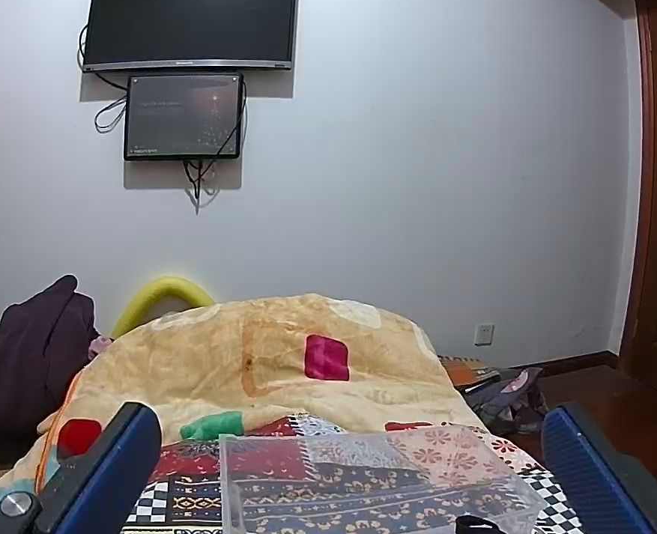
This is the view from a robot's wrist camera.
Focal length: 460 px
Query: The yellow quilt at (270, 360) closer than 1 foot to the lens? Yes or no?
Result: no
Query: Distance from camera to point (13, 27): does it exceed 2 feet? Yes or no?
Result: yes
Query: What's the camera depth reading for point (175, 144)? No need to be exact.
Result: roughly 5 feet
